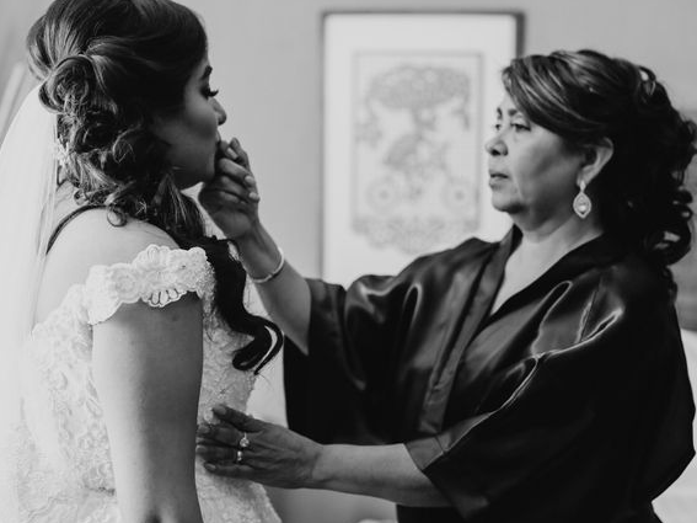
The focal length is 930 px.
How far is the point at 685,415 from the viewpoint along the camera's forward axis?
1.65 meters

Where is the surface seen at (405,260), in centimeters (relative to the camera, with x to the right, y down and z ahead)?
(20, 0, 326)

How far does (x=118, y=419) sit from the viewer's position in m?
1.05

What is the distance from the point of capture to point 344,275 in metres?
3.26

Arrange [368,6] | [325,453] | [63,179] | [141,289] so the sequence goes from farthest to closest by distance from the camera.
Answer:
[368,6], [325,453], [63,179], [141,289]

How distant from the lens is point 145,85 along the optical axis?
3.85 feet

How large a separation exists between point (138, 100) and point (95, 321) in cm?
30

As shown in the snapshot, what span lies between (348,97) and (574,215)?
62.3 inches

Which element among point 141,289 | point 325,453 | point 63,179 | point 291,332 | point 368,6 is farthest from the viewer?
point 368,6

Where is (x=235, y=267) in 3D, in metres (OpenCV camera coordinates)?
(-0.15, 0.01, 1.22)

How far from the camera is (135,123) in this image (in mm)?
1172

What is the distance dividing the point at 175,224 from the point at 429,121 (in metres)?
2.14

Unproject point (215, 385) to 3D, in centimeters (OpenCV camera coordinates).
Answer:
(-18, 17, 126)

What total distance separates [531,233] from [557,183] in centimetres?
13

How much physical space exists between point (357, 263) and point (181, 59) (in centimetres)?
209

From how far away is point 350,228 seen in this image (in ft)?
10.7

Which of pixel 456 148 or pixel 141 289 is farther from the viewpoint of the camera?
pixel 456 148

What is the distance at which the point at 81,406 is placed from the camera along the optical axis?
1.13 metres

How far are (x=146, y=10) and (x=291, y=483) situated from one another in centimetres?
79

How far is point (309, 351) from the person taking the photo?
1.96 meters

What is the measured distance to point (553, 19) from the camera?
3214 mm

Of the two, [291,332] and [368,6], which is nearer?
[291,332]
